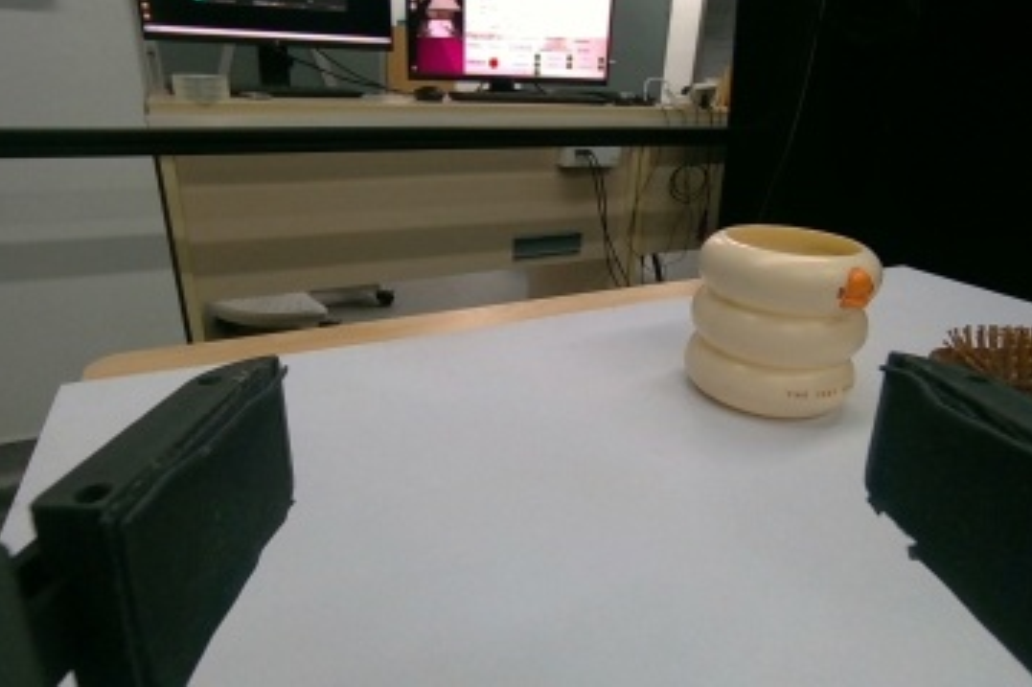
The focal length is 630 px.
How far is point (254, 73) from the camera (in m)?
1.792
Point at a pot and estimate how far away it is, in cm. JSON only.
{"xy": [780, 323], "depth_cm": 34.8}
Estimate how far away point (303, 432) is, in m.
0.342
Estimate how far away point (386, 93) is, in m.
1.731
